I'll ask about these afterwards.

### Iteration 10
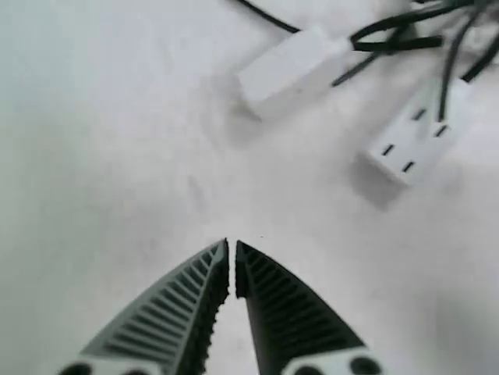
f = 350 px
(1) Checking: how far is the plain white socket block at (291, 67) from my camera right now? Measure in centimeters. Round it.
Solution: 16 centimetres.
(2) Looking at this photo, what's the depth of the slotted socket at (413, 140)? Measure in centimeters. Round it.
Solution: 17 centimetres.

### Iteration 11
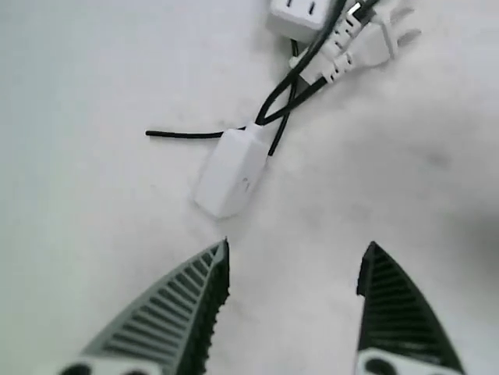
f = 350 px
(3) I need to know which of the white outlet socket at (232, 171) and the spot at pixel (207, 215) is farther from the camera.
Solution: The spot at pixel (207, 215).
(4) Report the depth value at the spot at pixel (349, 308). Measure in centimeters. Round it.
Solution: 20 centimetres.
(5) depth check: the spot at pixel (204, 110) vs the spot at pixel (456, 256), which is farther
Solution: The spot at pixel (204, 110).
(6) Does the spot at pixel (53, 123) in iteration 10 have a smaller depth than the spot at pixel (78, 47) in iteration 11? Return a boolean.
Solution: True

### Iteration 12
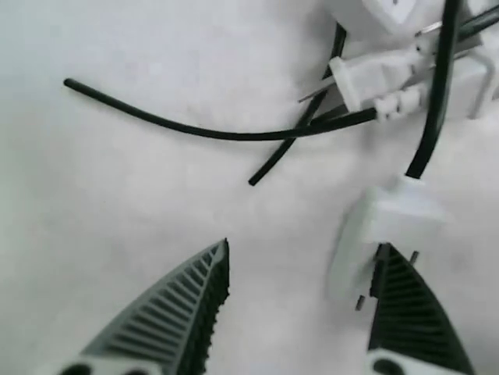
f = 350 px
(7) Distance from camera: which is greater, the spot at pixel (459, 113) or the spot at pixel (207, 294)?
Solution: The spot at pixel (459, 113).

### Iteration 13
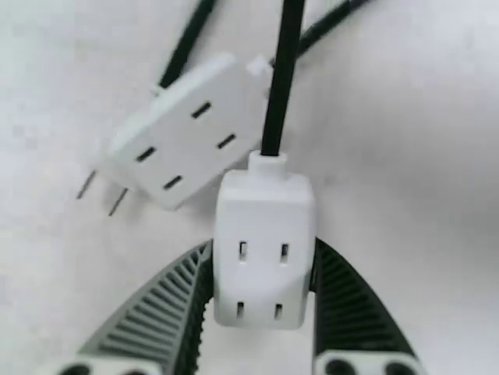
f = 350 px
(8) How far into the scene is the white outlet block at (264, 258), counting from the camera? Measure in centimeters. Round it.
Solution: 11 centimetres.
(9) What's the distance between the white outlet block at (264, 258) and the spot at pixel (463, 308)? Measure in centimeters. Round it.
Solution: 10 centimetres.
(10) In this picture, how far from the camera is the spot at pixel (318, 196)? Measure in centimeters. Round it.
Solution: 14 centimetres.

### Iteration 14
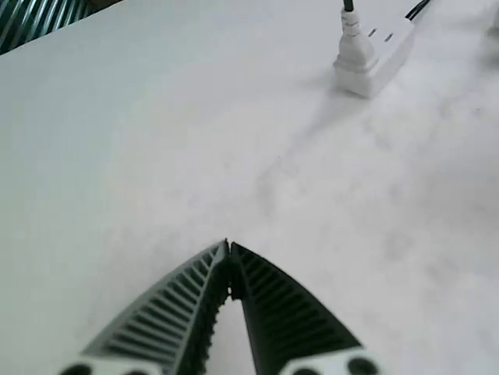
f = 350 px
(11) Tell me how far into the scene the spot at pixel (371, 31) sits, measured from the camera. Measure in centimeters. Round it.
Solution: 21 centimetres.
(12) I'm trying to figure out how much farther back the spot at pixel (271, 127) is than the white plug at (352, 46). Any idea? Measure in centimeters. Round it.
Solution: 4 centimetres.
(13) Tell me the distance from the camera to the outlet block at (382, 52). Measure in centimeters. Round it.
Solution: 20 centimetres.
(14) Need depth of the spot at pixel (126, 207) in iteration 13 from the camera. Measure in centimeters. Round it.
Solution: 15 centimetres.
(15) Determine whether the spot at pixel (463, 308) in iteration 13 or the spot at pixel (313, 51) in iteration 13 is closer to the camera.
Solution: The spot at pixel (313, 51) in iteration 13.
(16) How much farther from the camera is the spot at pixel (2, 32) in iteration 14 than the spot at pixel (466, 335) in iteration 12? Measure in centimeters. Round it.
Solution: 51 centimetres.
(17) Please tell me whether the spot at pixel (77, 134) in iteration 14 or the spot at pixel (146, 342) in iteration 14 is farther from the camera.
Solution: The spot at pixel (77, 134) in iteration 14.
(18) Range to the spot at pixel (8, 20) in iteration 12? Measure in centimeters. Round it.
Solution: 15 centimetres.
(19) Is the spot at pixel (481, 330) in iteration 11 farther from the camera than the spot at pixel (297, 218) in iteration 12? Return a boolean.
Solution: True
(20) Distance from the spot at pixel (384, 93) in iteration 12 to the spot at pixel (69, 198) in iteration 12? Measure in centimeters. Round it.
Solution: 14 centimetres.
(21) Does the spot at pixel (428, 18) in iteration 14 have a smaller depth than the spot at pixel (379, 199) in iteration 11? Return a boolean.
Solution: False
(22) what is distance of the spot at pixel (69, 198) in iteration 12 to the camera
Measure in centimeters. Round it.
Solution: 16 centimetres.
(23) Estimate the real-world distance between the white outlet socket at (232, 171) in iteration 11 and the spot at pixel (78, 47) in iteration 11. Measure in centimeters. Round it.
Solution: 17 centimetres.
